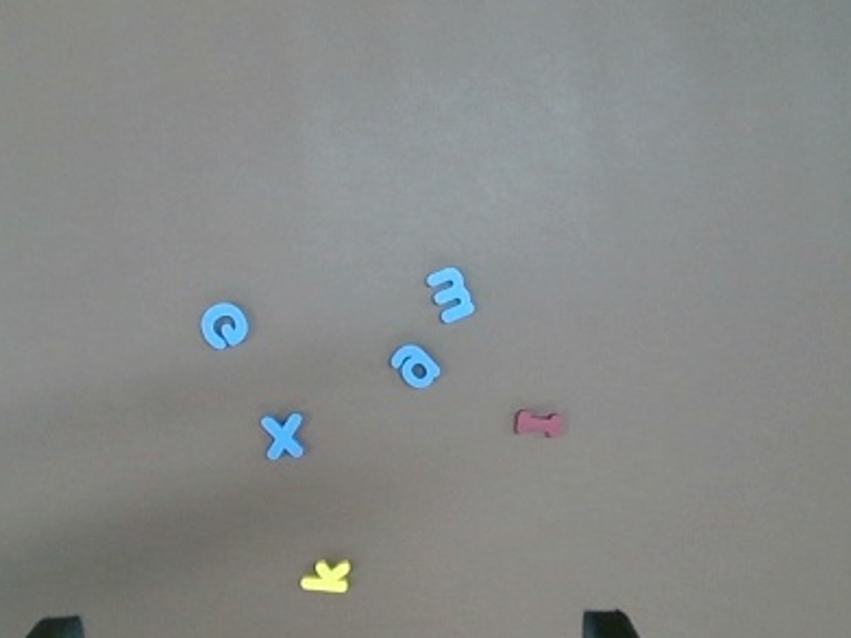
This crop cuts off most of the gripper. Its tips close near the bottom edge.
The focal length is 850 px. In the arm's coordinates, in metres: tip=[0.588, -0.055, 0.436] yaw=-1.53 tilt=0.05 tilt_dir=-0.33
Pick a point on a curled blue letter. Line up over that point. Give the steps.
Curled blue letter: at (225, 325)
Where the gripper would land: (360, 362)
Error right in the picture: about -0.095 m
Error up in the picture: about 0.027 m
Picture right, in the arm's axes = (cos(yaw), sin(yaw)) = (cos(-1.53), sin(-1.53)) = (0.041, -0.999)
Picture up, in the arm's axes = (-sin(yaw), cos(yaw)) = (0.999, 0.041)
Move = error right * picture right + error up * picture up = -0.095 * (0.041, -0.999) + 0.027 * (0.999, 0.041) = (0.023, 0.096) m
Target = tip + move = (0.588, -0.055) + (0.023, 0.096) = (0.611, 0.041) m
Length of the move = sqrt(0.023^2 + 0.096^2) = 0.099 m
Lined up before the move (within 0.02 m)? 0.099 >= 0.02, so no
